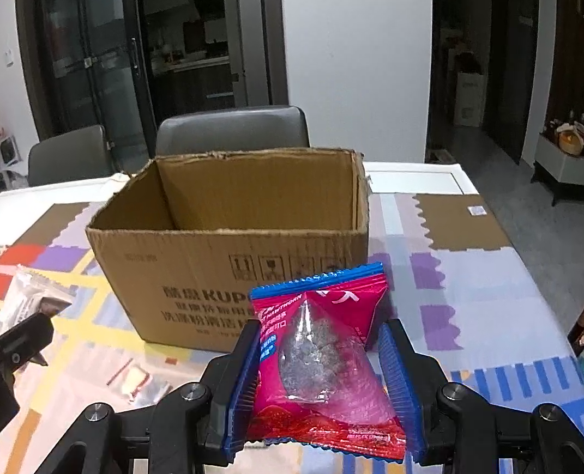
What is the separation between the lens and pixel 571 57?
4.603 ft

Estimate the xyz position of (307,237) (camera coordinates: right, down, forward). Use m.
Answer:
(0.010, 0.001, 0.212)

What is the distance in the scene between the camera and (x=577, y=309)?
3.468ft

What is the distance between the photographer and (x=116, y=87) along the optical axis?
147.9 cm

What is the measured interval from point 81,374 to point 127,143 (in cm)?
166.6

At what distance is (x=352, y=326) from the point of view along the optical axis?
120 millimetres

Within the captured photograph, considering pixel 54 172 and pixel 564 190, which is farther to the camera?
pixel 564 190

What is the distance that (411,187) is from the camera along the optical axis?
0.558m

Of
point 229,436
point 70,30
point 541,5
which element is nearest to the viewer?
point 229,436

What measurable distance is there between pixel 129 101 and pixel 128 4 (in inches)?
20.55

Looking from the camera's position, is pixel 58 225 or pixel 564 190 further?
pixel 564 190

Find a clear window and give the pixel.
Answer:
(325, 353)

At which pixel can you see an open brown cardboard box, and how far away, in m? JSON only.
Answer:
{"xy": [229, 238], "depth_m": 0.221}

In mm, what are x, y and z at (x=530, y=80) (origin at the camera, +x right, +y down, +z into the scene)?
(1793, -1215, 1895)

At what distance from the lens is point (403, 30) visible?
1072 mm

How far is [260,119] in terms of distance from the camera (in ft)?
2.294

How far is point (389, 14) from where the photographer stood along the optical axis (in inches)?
41.16

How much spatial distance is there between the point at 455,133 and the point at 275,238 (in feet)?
10.594

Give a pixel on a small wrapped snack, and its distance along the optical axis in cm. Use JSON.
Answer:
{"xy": [140, 380], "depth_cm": 28.1}

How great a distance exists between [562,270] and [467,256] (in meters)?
1.402
